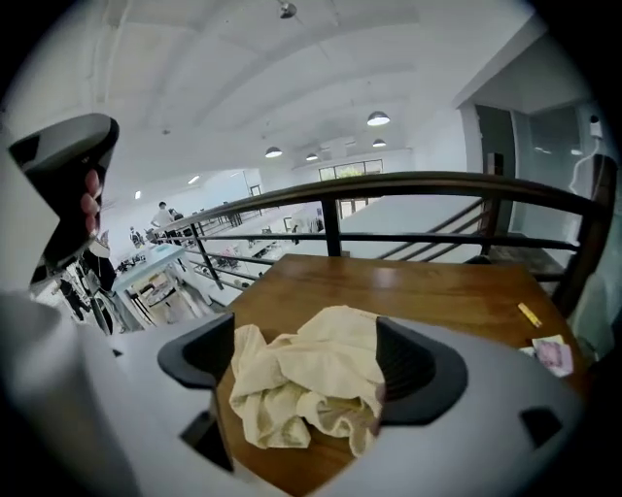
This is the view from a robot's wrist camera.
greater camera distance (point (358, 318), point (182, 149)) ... point (182, 149)
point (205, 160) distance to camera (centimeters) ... 344
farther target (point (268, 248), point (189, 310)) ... point (268, 248)
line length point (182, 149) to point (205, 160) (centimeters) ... 75
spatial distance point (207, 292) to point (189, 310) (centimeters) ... 35
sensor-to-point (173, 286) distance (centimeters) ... 115
